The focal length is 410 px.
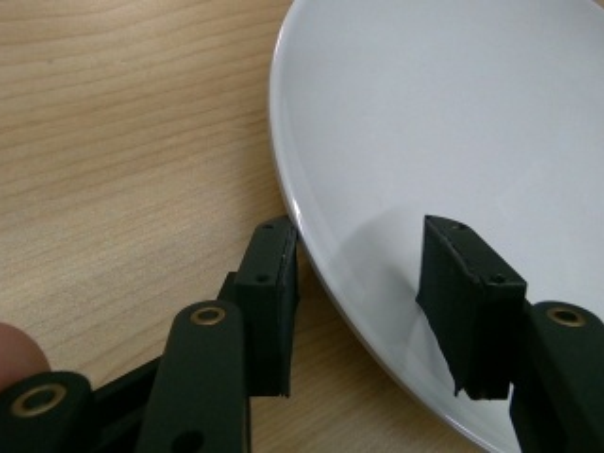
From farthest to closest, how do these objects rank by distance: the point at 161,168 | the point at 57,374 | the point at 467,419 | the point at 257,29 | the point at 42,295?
the point at 257,29 > the point at 161,168 > the point at 42,295 > the point at 467,419 > the point at 57,374

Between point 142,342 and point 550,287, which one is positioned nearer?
point 142,342

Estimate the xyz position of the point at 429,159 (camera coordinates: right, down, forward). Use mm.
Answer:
(46, -24, 146)

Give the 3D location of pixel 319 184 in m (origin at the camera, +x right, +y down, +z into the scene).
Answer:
(0.005, -0.011, 0.106)

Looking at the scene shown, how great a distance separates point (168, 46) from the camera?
0.482 feet

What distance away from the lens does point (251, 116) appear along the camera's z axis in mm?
145

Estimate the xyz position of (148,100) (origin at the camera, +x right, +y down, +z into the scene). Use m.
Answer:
(-0.050, -0.041, 0.137)

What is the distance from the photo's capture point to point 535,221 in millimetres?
155

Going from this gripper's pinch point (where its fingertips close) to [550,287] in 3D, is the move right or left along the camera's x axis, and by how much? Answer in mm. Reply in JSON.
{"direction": "right", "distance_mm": 69}

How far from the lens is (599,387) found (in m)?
0.051

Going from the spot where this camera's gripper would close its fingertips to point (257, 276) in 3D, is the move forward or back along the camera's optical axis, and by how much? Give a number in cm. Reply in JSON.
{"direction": "back", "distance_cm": 3.9}

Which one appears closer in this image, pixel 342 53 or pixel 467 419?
pixel 467 419

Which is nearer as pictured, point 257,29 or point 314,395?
point 314,395

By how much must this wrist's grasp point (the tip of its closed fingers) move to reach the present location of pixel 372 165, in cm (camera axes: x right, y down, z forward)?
(0.6, -2.6, 1.3)

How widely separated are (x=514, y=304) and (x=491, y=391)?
0.017 meters

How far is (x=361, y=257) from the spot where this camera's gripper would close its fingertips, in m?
0.012

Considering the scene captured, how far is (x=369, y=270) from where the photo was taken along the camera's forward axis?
0.328ft

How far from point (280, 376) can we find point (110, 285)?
62 mm

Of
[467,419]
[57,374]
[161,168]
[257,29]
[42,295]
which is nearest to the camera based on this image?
[57,374]

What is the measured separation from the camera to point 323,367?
0.119 m

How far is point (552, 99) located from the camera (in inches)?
7.25

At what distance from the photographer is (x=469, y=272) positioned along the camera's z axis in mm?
72

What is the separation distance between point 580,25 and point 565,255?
0.120m

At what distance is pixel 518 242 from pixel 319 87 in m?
0.090

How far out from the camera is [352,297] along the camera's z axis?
9.4 centimetres

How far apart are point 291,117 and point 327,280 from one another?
4.5cm

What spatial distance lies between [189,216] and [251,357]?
6.3cm
